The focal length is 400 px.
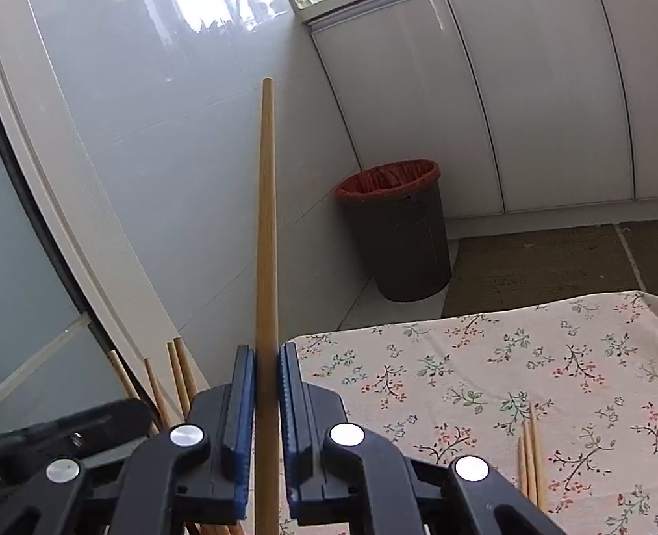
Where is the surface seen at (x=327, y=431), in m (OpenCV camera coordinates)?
(0.000, 0.035, 0.082)

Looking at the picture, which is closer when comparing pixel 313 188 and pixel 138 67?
pixel 138 67

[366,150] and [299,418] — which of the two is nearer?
[299,418]

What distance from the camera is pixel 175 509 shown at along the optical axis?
6.2 centimetres

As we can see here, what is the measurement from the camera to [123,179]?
1.664 ft

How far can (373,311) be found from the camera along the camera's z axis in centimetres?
103.4

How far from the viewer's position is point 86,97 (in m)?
0.447

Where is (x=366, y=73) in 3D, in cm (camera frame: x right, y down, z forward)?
(11.6, -52.7, 100.5)

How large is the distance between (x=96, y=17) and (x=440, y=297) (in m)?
0.939

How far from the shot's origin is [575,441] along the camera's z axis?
26.8 cm

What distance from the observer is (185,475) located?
0.069m

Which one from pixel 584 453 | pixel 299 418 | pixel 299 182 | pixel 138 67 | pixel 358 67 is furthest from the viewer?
pixel 358 67

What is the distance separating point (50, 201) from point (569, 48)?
107.5 cm

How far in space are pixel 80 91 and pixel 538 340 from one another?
2.120 feet

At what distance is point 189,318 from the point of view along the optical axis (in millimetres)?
605

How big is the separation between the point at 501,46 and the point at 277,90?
0.572m

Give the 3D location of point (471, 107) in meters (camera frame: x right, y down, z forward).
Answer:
(0.382, -0.407, 0.940)

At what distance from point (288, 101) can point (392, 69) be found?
311mm

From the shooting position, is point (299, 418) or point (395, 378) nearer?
point (299, 418)

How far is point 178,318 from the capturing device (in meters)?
0.585

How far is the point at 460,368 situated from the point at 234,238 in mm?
469

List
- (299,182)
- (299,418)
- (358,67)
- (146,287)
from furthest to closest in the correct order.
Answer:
1. (358,67)
2. (299,182)
3. (146,287)
4. (299,418)

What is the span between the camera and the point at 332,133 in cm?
104.7
